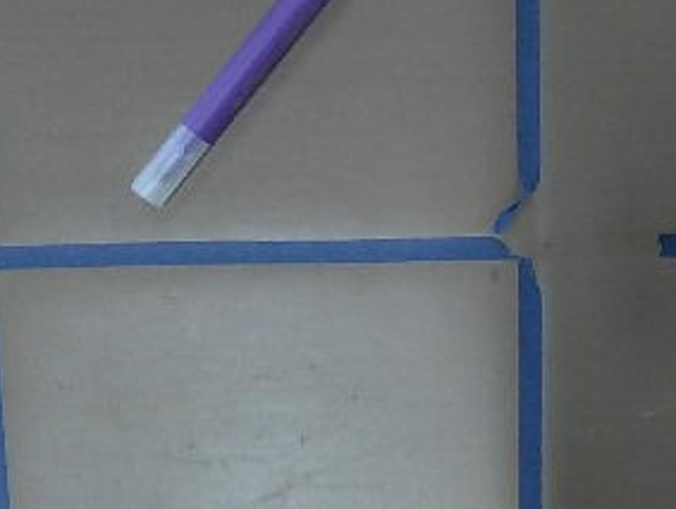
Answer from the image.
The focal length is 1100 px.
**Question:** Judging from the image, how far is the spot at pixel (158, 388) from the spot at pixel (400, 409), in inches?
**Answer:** about 4.2 inches

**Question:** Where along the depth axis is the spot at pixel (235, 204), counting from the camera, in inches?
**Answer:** about 19.3 inches

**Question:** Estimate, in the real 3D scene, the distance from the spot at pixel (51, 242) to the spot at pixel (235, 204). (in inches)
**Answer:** about 3.2 inches

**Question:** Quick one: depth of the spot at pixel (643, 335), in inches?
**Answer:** about 18.4 inches

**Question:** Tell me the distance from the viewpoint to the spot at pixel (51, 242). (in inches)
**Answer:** about 19.7 inches

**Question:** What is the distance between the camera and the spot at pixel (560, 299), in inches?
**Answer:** about 18.6 inches

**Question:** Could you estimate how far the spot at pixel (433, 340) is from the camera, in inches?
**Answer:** about 18.9 inches

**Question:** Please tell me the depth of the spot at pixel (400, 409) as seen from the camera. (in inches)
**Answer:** about 19.0 inches

